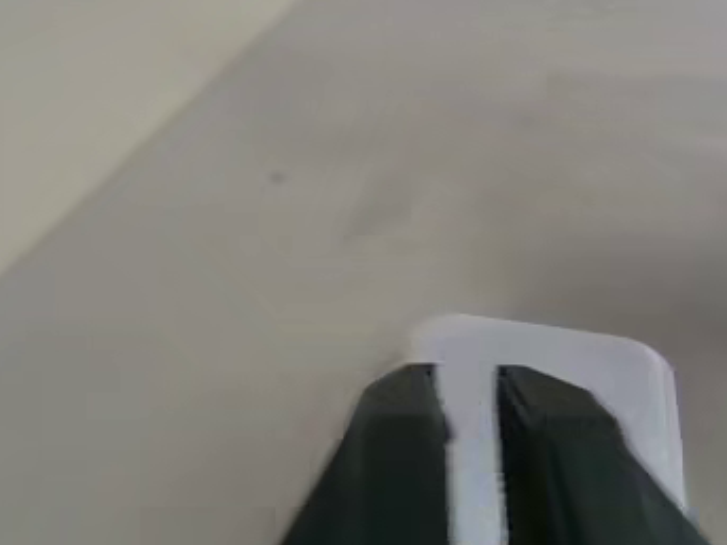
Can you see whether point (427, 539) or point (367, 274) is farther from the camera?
point (367, 274)
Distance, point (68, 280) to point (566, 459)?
297 millimetres
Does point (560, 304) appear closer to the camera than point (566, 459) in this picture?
no
